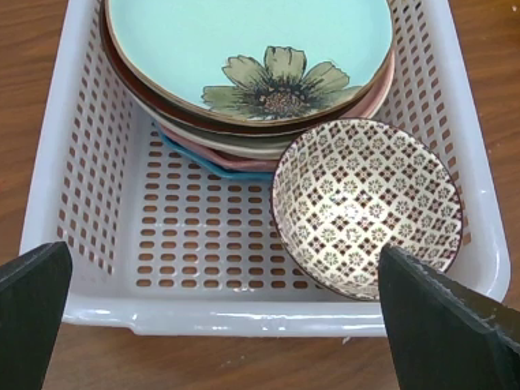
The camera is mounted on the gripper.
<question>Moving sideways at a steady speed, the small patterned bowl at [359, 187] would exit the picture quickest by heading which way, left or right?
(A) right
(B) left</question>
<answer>A</answer>
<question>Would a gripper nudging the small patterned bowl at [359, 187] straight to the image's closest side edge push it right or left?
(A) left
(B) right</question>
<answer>B</answer>
